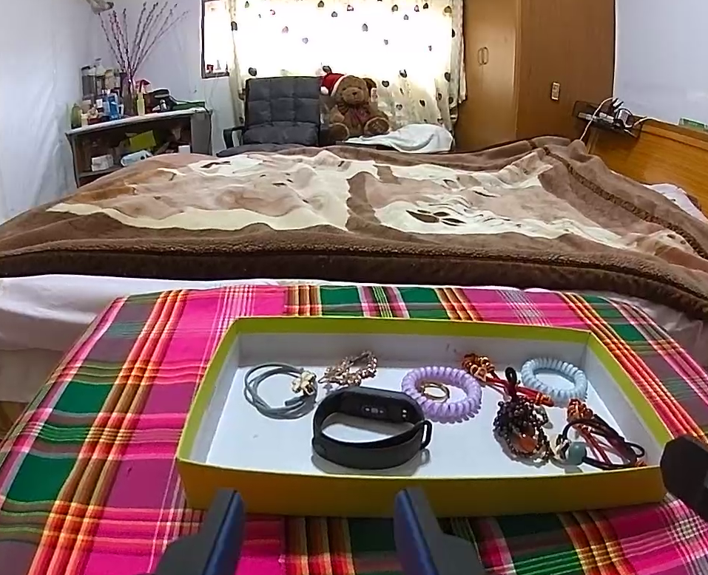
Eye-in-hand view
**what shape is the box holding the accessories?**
rectangular and shallow

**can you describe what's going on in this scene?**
it's a bedroom with a shallow box of hair ties, bracelets and a black fitness band sitting on a bright cloth in front. behind it is a bed with a brown and cream blanket, and at the back there's a dark chair, a teddy bear in a santa hat and a curtained window. the tips of a gripper show at the bottom edge.

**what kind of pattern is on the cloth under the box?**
a colorful plaid pattern

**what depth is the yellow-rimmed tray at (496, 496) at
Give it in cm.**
19.4 centimetres

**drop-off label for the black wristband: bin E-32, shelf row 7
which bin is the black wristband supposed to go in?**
it should go in bin E-32.

